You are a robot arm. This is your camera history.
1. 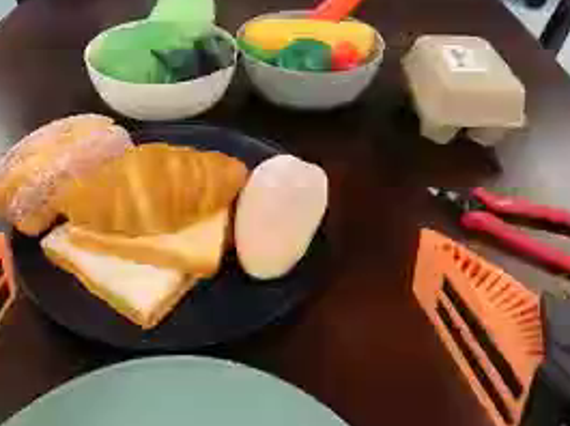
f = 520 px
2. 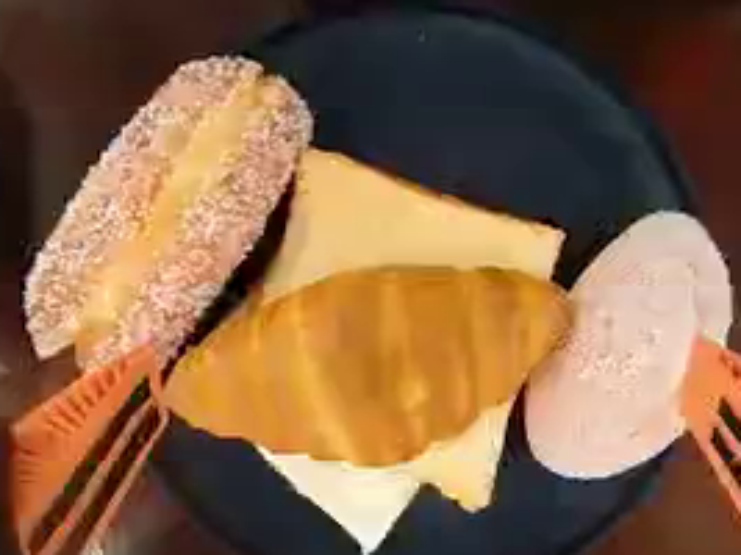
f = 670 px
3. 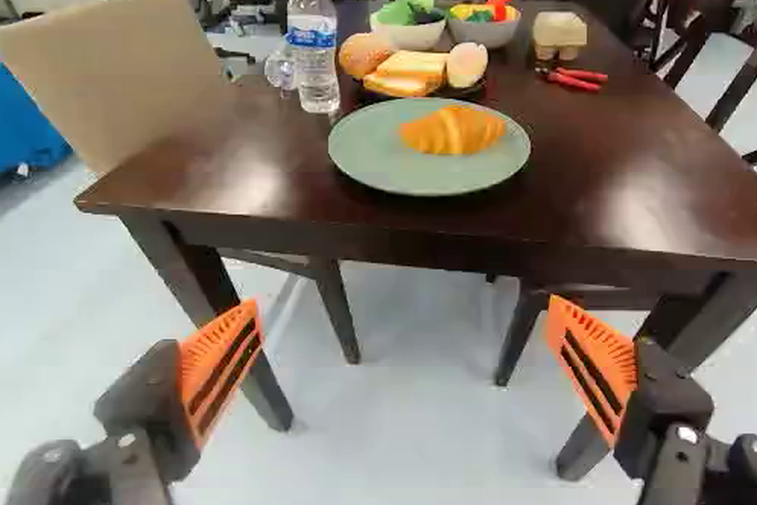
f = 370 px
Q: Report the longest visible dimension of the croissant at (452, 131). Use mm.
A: 135 millimeters.
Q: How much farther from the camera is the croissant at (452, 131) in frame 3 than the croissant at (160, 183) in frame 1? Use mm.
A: 88 millimeters.
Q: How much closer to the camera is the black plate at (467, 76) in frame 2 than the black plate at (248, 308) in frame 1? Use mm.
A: 61 millimeters.
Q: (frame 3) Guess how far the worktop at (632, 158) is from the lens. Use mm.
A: 452 millimeters.
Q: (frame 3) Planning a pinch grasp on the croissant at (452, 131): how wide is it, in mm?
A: 59 millimeters.
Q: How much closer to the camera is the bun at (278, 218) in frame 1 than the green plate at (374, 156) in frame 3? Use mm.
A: 81 millimeters.
